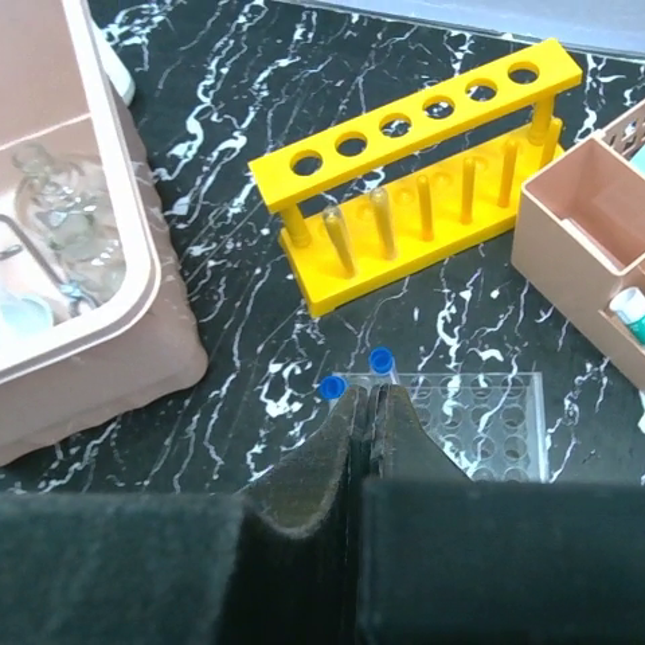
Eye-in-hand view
Where, left or right, would the tube at (x=630, y=305) be in a top-bottom flipped copy of the picture?

right

To touch the tube at (x=630, y=305) and then the blue cap at (x=380, y=362), should the gripper travel to the right or left?

left

